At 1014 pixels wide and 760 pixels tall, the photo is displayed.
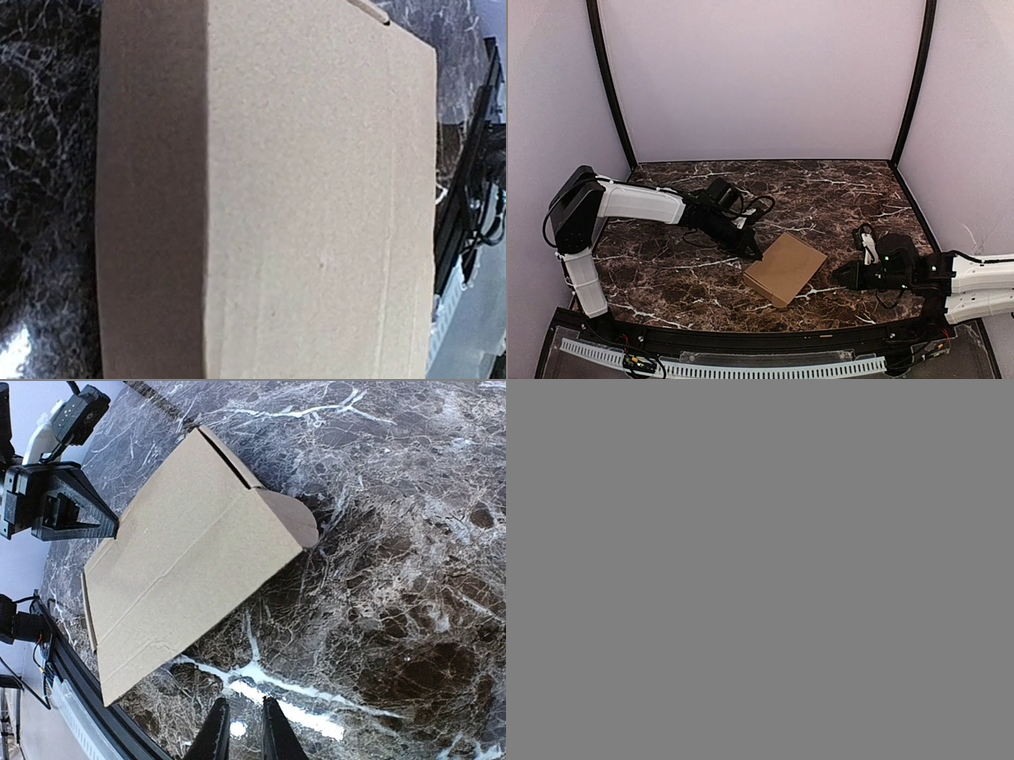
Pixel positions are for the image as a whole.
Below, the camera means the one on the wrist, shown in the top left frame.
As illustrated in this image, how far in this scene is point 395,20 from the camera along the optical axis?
11.40 inches

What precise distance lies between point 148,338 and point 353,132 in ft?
0.263

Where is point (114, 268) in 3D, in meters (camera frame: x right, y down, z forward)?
(-0.036, 0.021, 0.108)

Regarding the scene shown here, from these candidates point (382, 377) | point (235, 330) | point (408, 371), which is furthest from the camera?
point (408, 371)

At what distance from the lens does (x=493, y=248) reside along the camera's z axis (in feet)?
1.800

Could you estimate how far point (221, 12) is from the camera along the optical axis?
8.6 centimetres

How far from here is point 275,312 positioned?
0.101m

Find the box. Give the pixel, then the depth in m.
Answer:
(294, 203), 0.105 m

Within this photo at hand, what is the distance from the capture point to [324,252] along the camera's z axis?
11.6cm

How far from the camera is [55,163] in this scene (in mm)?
121

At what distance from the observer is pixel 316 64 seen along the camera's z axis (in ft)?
0.365

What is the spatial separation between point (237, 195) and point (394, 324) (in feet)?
0.341

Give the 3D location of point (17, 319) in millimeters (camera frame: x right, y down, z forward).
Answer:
(-69, 39, 113)

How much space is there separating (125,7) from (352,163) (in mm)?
76

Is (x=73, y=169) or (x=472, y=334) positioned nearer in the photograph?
(x=73, y=169)

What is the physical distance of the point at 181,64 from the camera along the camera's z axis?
8.8 centimetres

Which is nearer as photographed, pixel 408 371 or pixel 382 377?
pixel 382 377

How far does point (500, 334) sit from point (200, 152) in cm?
80.4
